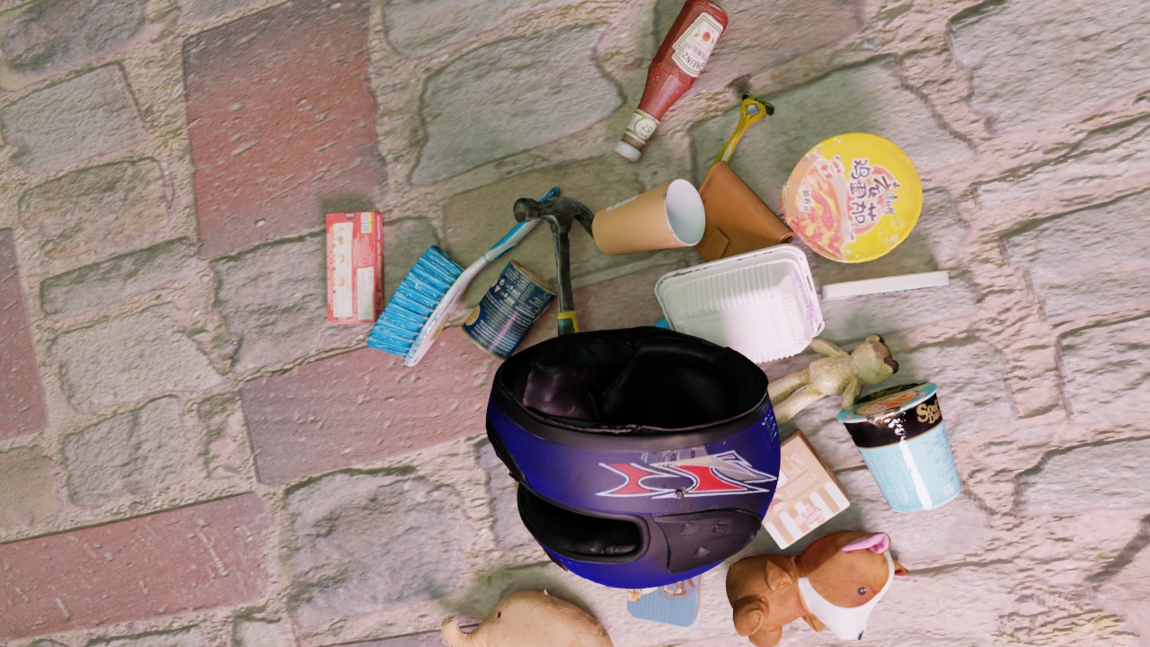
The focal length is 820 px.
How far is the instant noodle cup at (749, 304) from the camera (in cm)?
93.9
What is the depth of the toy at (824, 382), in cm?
95.5
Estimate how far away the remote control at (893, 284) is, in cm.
93.7
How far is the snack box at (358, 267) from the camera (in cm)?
113.9
